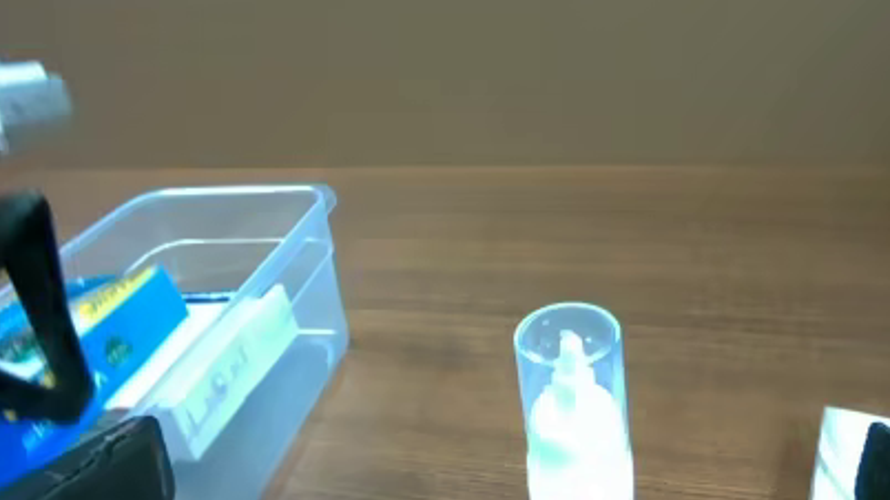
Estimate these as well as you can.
The bottle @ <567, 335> — depth? Roughly is fine.

195 mm

How far forward must the end effector still travel before its fingertips come level with the container @ <237, 240>? Roughly is fine.

296 mm

Compared with the jaws, is the container @ <237, 240> on the left or the right?

left

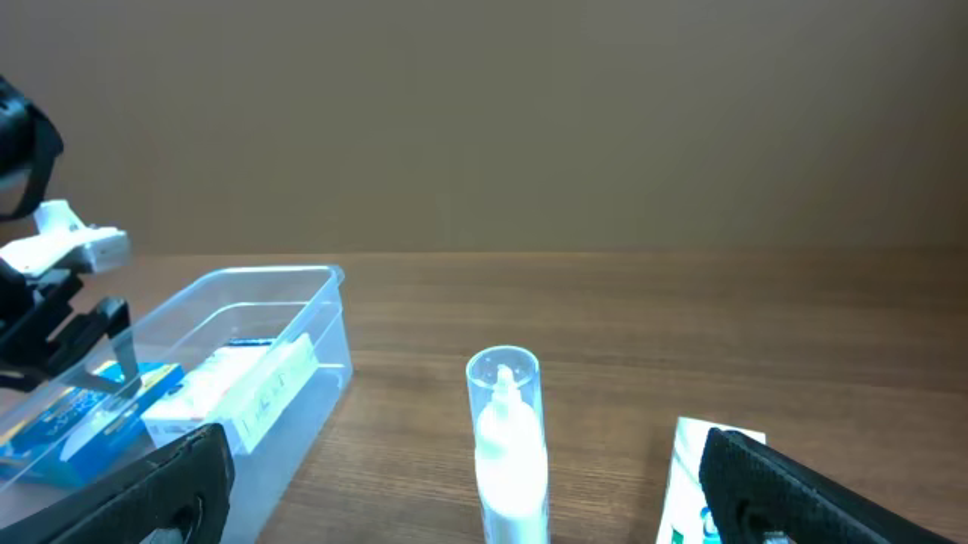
The container @ <277, 302> — depth? Roughly is fine.

419 mm

How far forward must the end effector still travel before its fingertips come level with the bottle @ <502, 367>? Roughly is fine.

89 mm

Compared with the jaws, is the container @ <277, 302> on the left or the right?

left

